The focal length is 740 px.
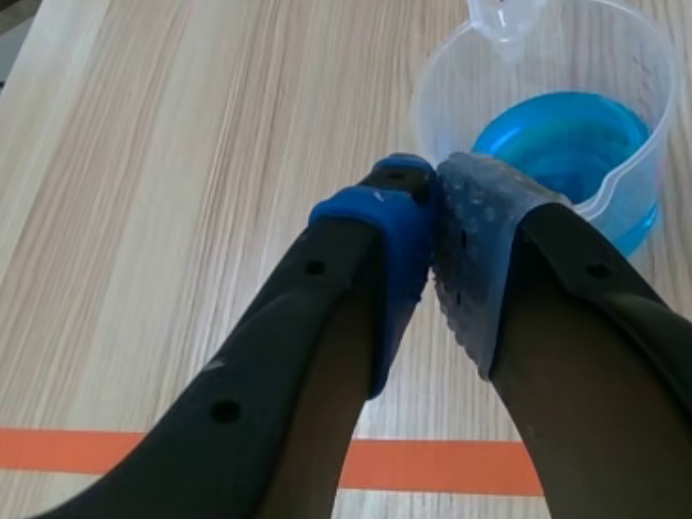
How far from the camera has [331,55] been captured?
43.0cm

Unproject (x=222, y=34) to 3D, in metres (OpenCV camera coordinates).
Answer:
(-0.081, -0.148, 0.477)

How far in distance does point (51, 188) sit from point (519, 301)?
42.1 cm

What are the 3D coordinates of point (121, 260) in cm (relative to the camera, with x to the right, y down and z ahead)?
(-12.5, 0.0, 41.5)

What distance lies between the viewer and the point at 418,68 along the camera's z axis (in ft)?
1.313

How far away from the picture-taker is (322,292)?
8.9 cm

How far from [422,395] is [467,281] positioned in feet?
0.671

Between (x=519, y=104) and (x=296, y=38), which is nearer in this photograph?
(x=519, y=104)

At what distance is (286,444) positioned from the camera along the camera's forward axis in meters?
0.072

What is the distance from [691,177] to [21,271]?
1.197 ft

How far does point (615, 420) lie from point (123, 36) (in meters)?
0.504

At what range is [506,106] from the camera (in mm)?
318

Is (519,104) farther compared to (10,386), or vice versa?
(10,386)

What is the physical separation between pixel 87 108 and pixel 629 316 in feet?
1.544

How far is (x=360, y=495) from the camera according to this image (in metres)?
0.304

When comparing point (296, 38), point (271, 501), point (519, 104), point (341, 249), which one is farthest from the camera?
point (296, 38)

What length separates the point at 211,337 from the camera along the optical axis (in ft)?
1.209

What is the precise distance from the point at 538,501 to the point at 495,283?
0.197 meters

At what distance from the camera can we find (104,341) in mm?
393

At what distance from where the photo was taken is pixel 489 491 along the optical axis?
28.6cm

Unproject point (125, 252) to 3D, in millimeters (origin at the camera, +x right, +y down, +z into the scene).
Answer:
(-123, -4, 417)

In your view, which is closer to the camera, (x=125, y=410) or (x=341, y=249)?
(x=341, y=249)

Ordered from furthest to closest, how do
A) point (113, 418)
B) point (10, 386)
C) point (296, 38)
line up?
point (296, 38) → point (10, 386) → point (113, 418)
